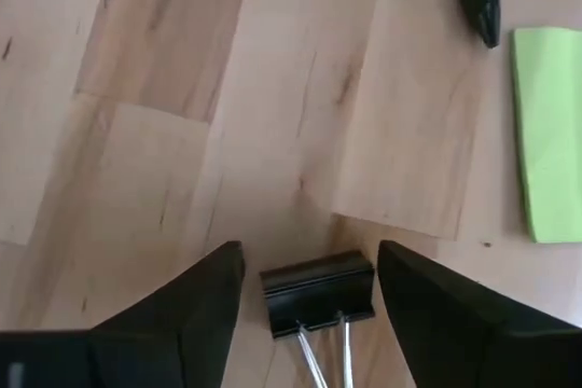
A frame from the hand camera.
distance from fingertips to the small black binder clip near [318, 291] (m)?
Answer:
0.012m
